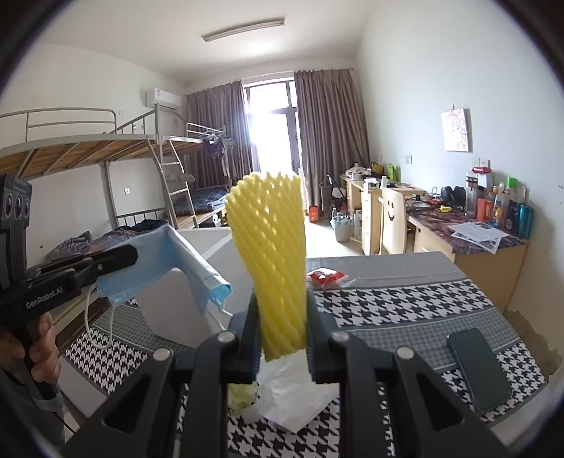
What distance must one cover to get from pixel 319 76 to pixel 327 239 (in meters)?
2.948

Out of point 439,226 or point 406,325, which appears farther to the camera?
point 439,226

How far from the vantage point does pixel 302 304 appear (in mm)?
91

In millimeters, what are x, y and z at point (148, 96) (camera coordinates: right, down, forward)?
(-2150, -2320, 2394)

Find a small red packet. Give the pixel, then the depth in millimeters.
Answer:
[326,277], 466 millimeters

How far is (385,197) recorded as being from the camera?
1.206 meters

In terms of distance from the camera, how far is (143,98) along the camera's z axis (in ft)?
7.728

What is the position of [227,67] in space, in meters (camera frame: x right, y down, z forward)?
(-1.036, -3.264, 3.008)

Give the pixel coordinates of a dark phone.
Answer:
[478, 368]

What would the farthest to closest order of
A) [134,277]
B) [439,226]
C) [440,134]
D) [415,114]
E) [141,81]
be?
[141,81] > [415,114] > [440,134] > [439,226] > [134,277]

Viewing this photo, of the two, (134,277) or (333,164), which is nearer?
(134,277)

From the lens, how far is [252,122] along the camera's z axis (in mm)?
3618

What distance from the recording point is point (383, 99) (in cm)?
217.1

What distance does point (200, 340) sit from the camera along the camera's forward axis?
11.87 inches

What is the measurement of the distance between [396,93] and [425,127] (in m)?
0.757

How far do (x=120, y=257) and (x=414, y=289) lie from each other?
513mm

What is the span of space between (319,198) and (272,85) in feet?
7.872

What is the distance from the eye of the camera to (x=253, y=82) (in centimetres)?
325.3

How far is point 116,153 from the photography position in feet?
5.580

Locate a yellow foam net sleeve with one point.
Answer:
(271, 253)
